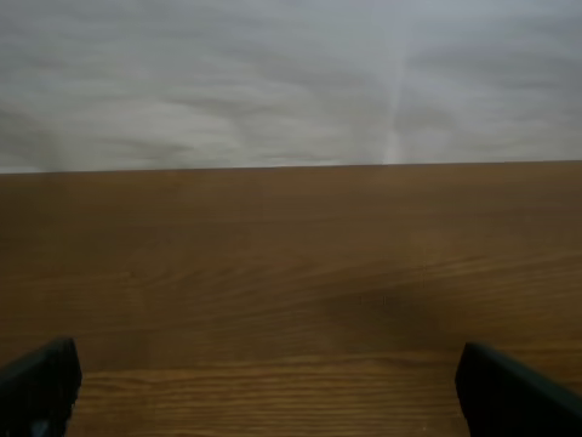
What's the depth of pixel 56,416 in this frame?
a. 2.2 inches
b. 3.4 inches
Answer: b.
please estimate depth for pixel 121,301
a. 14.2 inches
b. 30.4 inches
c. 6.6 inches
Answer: a.
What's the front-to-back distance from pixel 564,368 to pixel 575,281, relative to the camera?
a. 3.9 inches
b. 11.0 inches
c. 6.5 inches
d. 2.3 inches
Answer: a.
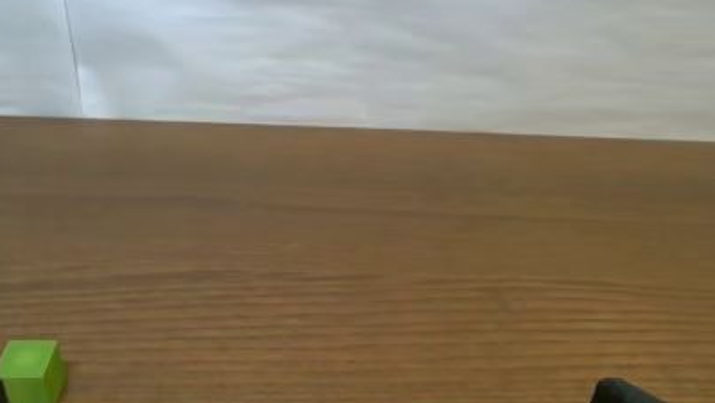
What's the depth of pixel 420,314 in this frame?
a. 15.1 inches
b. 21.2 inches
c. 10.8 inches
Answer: a.
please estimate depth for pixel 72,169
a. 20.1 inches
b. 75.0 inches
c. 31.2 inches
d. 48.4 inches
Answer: a.
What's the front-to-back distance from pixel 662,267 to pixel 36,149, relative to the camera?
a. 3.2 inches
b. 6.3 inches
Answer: a.
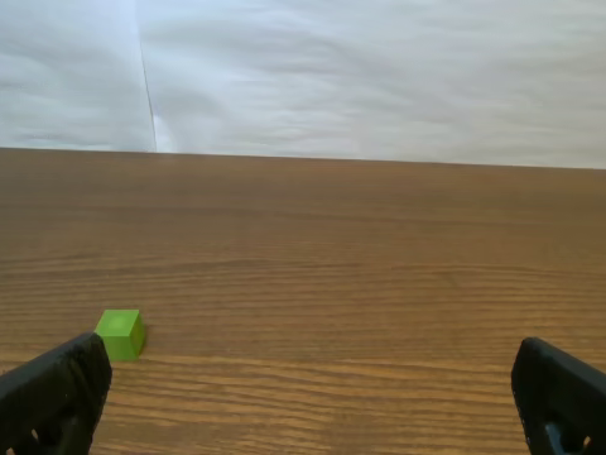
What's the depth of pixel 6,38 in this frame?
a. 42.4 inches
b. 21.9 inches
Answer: b.
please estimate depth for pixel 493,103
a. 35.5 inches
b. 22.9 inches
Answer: b.
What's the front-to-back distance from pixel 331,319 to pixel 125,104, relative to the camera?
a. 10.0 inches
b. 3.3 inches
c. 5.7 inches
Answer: a.
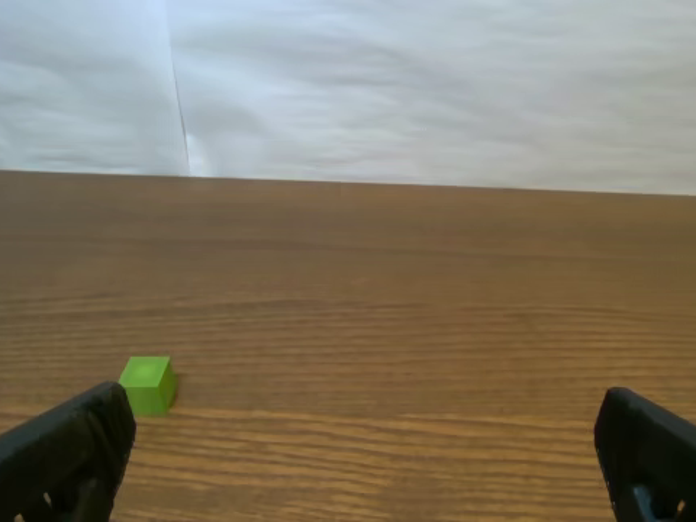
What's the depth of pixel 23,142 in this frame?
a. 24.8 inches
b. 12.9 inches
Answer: a.
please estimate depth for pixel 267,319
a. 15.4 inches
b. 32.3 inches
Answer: a.
